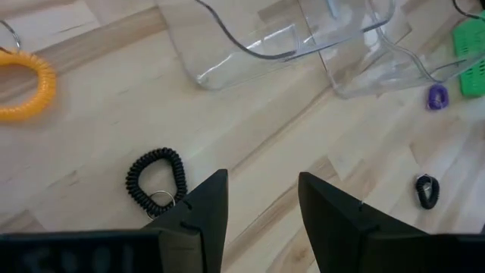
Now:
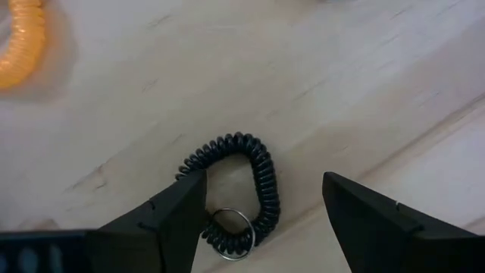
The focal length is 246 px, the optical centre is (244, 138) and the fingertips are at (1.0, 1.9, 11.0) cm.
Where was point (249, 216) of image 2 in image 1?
[172, 195]
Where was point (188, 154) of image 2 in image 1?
[135, 159]
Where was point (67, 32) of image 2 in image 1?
[68, 92]
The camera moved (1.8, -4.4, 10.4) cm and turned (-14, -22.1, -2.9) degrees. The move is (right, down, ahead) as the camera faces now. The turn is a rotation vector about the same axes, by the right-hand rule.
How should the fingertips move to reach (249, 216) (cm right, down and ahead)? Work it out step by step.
Match in image 1: (172, 195)
Lens distortion: small
Corrected for the turn = (172, 195) rotated by (14, 22.1, 2.9) degrees = (269, 131)
Shift in y = 131 - 216 = -85 px
Pixels from centre = 131 - 138 = -7 px
Depth = (focal length * move down - pixels from centre * move ahead) / shift = (246 * (-4.4) - (-7) * 10.4) / (-85) = (-1082.4 - (-72.8)) / (-85) = -1009.6 / (-85) = 11.9 cm
Right of the camera = (x - centre x) * depth / focal length = (249 - 244) * 11.9 / 246 = 0.2 cm
Down from the camera = (y - centre y) * depth / focal length = (216 - 138) * 11.9 / 246 = 3.8 cm
Offset = (right, down, depth) - fingertips = (0.2, 3.8, 11.9) - (1.0, 1.9, 11.0) = (-0.8, 1.9, 0.9) cm
Between the fingers? no
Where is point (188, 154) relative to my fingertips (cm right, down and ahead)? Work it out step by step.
Match in image 1: (135, 159)
Lens distortion: small
Corrected for the turn = (135, 159) rotated by (14, 22.1, 2.9) degrees = (237, 96)
Shift in y = 96 - 154 = -58 px
Pixels from centre = 96 - 138 = -42 px
Depth = (focal length * move down - pixels from centre * move ahead) / shift = (246 * (-4.4) - (-42) * 10.4) / (-58) = (-1082.4 - (-436.8)) / (-58) = -645.6 / (-58) = 11.1 cm
Right of the camera = (x - centre x) * depth / focal length = (188 - 244) * 11.1 / 246 = -2.5 cm
Down from the camera = (y - centre y) * depth / focal length = (154 - 138) * 11.1 / 246 = 0.7 cm
Offset = (right, down, depth) - fingertips = (-2.5, 0.7, 11.1) - (1.0, 1.9, 11.0) = (-3.5, -1.2, 0.1) cm
Between the fingers? maybe
